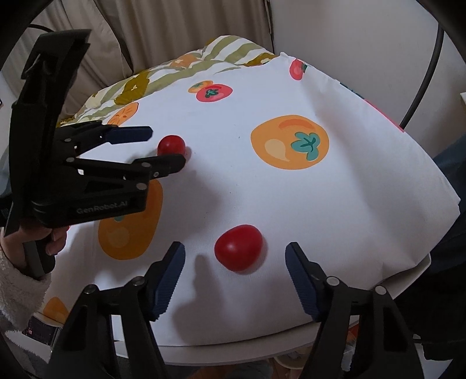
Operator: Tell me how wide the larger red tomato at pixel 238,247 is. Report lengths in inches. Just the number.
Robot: 1.4
